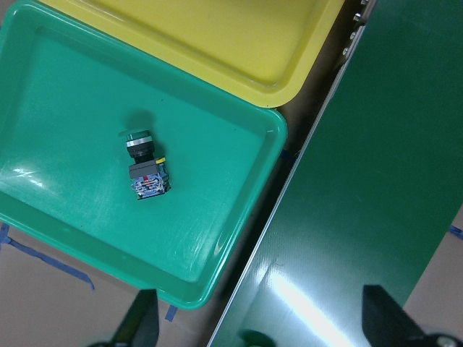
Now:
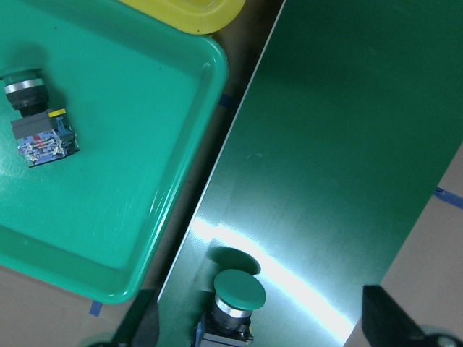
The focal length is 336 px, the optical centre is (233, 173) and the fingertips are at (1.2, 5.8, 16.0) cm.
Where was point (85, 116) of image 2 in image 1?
[177, 163]
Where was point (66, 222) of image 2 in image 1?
[156, 242]
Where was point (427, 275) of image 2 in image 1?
[447, 305]
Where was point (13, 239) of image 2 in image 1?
[116, 254]
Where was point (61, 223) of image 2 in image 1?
[152, 243]
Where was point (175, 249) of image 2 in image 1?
[238, 273]
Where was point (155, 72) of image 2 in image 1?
[230, 132]
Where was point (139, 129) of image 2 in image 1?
[216, 174]
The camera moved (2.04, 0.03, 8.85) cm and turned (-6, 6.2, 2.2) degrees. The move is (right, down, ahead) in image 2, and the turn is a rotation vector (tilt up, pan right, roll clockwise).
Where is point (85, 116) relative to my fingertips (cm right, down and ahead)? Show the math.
Match in image 1: (177, 163)
Lens distortion: small
With the camera's turn undone = (177, 163) rotated by (6, -6.2, -2.2) degrees = (137, 130)
Disparity in x = 137 - 85 = 52 px
Pixels from centre = 137 - 233 = -96 px
Depth = (focal length * move right - pixels from centre * move ahead) / disparity = (336 * 2.04 - (-96) * 8.85) / 52 = (685.44 - (-849.6)) / 52 = 1535.04 / 52 = 29.5 cm
Right of the camera = (x - centre x) * depth / focal length = (85 - 233) * 29.5 / 336 = -13.0 cm
Down from the camera = (y - centre y) * depth / focal length = (116 - 173) * 29.5 / 336 = -5.0 cm
From the fingertips = (right, down, depth) - fingertips = (-13.0, -5.0, 29.5) - (1.2, 5.8, 16.0) = (-14.2, -10.8, 13.5) cm
Between the fingers? no
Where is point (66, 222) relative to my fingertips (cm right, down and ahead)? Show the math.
Match in image 1: (156, 242)
Lens distortion: small
With the camera's turn undone = (156, 242) rotated by (6, -6.2, -2.2) degrees = (120, 211)
Disparity in x = 120 - 66 = 54 px
Pixels from centre = 120 - 233 = -113 px
Depth = (focal length * move right - pixels from centre * move ahead) / disparity = (336 * 2.04 - (-113) * 8.85) / 54 = (685.44 - (-1000.05)) / 54 = 1685.49 / 54 = 31.2 cm
Right of the camera = (x - centre x) * depth / focal length = (66 - 233) * 31.2 / 336 = -15.5 cm
Down from the camera = (y - centre y) * depth / focal length = (222 - 173) * 31.2 / 336 = 4.5 cm
From the fingertips = (right, down, depth) - fingertips = (-15.5, 4.5, 31.2) - (1.2, 5.8, 16.0) = (-16.7, -1.3, 15.2) cm
Between the fingers? no
